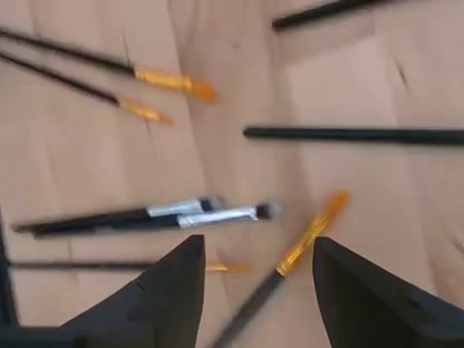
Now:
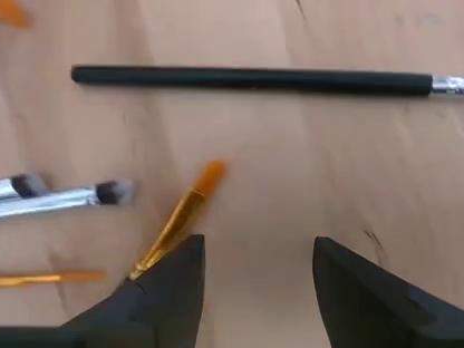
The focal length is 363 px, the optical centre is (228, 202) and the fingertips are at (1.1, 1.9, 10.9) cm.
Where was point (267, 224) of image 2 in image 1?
[379, 238]
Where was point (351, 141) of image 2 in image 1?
[445, 178]
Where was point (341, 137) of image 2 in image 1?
[437, 176]
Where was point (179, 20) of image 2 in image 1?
[317, 94]
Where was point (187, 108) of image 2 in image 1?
[321, 154]
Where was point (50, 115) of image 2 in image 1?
[226, 158]
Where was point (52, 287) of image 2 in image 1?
[219, 275]
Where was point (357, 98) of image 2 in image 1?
[449, 148]
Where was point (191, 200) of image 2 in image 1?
[322, 218]
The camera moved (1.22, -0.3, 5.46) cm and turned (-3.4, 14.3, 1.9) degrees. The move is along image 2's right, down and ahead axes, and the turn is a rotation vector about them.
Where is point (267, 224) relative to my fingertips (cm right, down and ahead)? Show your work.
Match in image 1: (379, 238)
Lens distortion: small
Without the rotation = (379, 238) rotated by (3.4, -14.3, -1.9) degrees = (281, 211)
Parallax in x = 281 - 267 = 14 px
Pixels from centre = 281 - 228 = 53 px
Depth = (focal length * move right - pixels from centre * move ahead) / parallax = (363 * 1.22 - 53 * 5.46) / 14 = (442.86 - 289.38) / 14 = 153.48 / 14 = 11.0 cm
Right of the camera = (x - centre x) * depth / focal length = (267 - 228) * 11.0 / 363 = 1.2 cm
Down from the camera = (y - centre y) * depth / focal length = (224 - 202) * 11.0 / 363 = 0.7 cm
From the fingertips = (right, down, depth) - fingertips = (1.2, 0.7, 11.0) - (1.1, 1.9, 10.9) = (0.1, -1.2, 0.1) cm
Would closing now pinch that exact spot? maybe
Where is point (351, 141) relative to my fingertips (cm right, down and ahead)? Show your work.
Match in image 1: (445, 178)
Lens distortion: small, but the shift is too small to rely on once the turn is undone
Depth by eye: about 10.7 cm
Right of the camera = (x - centre x) * depth / focal length = (351 - 228) * 10.7 / 363 = 3.6 cm
Down from the camera = (y - centre y) * depth / focal length = (141 - 202) * 10.7 / 363 = -1.8 cm
From the fingertips = (right, down, depth) - fingertips = (3.6, -1.8, 10.7) - (1.1, 1.9, 10.9) = (2.5, -3.7, -0.2) cm
Would closing now pinch that exact spot? no
